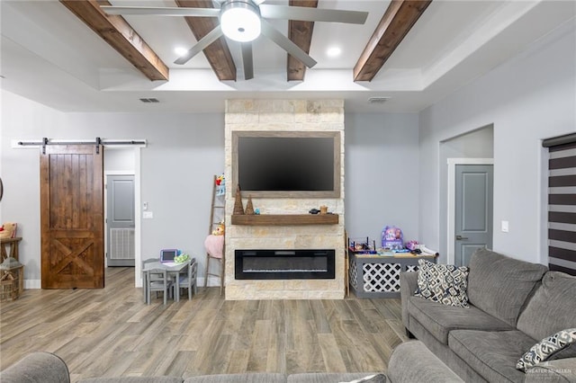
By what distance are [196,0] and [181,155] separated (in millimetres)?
2870

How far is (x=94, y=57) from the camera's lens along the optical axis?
11.3 feet

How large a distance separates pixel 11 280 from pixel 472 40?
637cm

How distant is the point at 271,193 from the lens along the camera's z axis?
4160 mm

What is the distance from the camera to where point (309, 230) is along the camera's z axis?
418 cm

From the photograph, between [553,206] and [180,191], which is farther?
[180,191]

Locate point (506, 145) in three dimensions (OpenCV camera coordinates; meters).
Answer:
(2.15, -0.46, 2.93)

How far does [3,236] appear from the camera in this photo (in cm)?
453

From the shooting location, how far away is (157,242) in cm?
473

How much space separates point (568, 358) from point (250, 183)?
135 inches

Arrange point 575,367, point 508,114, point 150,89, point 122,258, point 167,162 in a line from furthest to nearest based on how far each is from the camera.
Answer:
point 122,258
point 167,162
point 150,89
point 508,114
point 575,367

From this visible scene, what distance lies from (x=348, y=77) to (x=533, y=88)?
190 cm

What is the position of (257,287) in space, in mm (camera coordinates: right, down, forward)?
(-422, 1343, 4164)

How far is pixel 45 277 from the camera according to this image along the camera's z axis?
4.64 m

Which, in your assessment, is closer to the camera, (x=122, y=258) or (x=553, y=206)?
(x=553, y=206)

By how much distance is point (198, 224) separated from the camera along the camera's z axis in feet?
15.5

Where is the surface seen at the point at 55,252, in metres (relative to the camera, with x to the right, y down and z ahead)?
(-3.64, 0.95, 4.64)

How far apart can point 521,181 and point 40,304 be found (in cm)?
588

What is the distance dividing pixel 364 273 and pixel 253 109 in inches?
109

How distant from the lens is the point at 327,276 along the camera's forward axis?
4152mm

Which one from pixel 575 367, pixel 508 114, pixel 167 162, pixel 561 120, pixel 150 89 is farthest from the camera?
pixel 167 162

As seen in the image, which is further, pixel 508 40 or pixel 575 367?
pixel 508 40

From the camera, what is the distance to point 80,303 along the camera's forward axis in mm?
4051
